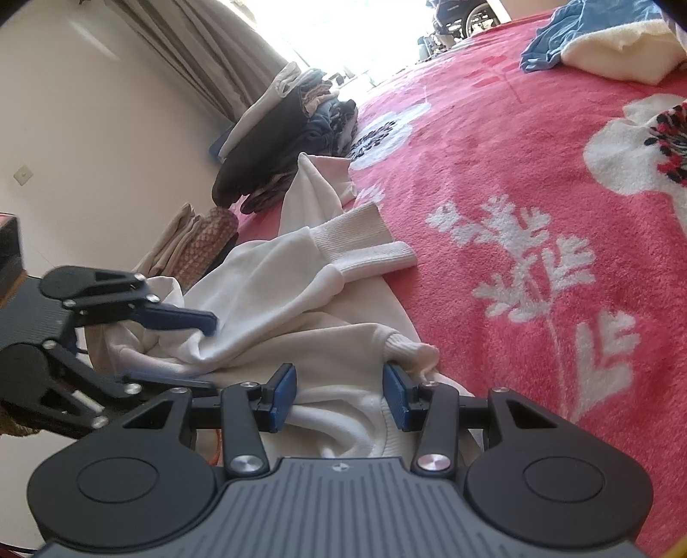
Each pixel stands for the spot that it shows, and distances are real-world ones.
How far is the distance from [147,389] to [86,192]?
1604mm

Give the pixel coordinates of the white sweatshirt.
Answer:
(275, 300)

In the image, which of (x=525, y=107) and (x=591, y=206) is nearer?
(x=591, y=206)

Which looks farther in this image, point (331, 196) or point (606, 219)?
point (331, 196)

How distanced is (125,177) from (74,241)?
1.527 ft

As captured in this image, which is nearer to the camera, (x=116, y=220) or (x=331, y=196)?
(x=331, y=196)

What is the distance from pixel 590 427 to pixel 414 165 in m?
0.287

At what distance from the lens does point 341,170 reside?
36.3cm

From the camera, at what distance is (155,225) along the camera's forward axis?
4.707 ft

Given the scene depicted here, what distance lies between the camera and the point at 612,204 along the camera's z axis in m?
0.128

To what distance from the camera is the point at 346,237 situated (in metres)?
0.198

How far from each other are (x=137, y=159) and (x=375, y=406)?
187.1cm

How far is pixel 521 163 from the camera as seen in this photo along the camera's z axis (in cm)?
20.0

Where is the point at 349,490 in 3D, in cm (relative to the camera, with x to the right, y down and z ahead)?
(0.1, 3.5, 4.9)

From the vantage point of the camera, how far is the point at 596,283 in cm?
11.4

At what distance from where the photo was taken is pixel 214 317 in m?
0.206

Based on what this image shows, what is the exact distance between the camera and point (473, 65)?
1.436ft

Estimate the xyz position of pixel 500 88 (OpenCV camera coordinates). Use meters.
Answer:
(0.198, -0.255, 0.307)
